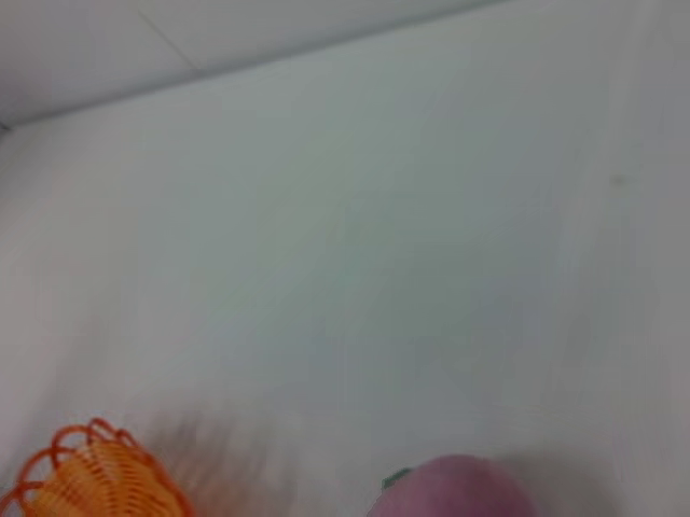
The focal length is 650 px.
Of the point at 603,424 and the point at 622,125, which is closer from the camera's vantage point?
the point at 603,424

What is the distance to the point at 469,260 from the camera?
31.9cm

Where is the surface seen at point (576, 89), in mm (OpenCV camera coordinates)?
(114, -87, 336)

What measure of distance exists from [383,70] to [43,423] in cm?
33.3

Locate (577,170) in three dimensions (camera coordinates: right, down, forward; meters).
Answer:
(0.106, -0.042, 0.310)

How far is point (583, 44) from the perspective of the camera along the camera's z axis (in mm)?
349

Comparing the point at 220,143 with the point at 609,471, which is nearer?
the point at 609,471

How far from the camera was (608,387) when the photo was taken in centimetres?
25.2

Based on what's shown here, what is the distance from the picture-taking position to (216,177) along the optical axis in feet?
1.603

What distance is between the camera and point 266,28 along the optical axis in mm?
499

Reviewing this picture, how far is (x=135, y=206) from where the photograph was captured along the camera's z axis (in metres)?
0.537

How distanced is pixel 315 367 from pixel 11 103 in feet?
2.004

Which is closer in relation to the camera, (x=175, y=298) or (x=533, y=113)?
(x=533, y=113)

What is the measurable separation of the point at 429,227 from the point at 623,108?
10.9 cm

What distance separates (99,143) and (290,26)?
25.8 cm

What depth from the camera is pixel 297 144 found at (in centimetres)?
45.2

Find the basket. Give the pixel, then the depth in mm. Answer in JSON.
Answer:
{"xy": [106, 485], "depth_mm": 362}

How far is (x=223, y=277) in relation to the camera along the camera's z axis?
1.383ft
